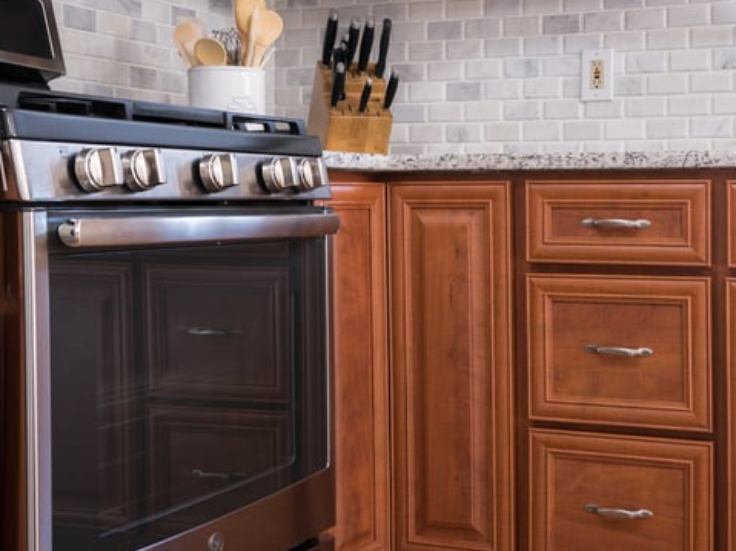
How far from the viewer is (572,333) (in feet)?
7.57

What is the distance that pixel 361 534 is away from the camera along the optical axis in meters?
2.37

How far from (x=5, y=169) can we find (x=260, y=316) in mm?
591

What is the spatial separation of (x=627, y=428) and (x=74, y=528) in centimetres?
110

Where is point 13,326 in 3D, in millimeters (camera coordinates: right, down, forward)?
(-419, 60, 1484)

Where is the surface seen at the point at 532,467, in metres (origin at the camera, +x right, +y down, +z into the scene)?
(0.32, 0.37, 2.36)

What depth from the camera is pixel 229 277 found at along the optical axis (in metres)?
1.88

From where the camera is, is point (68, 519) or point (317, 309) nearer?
point (68, 519)

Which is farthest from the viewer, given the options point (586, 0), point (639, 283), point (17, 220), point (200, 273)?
point (586, 0)

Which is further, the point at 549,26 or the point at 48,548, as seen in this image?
the point at 549,26

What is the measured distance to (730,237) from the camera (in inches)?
84.6

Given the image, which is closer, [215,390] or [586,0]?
[215,390]

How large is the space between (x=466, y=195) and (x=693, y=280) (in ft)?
1.53

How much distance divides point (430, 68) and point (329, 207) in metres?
0.93

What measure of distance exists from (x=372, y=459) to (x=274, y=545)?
438 millimetres

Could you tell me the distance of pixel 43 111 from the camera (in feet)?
5.27

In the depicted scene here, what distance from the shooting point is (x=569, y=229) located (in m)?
2.30

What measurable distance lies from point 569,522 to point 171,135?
111cm

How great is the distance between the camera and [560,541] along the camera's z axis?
2.34 m

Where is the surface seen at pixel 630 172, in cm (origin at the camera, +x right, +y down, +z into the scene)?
(48, -19, 223)

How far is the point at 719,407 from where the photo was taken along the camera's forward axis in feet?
7.18

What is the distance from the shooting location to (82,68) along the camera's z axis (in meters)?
2.56

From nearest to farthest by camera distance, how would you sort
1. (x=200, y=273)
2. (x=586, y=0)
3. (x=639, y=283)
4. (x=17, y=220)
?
(x=17, y=220)
(x=200, y=273)
(x=639, y=283)
(x=586, y=0)
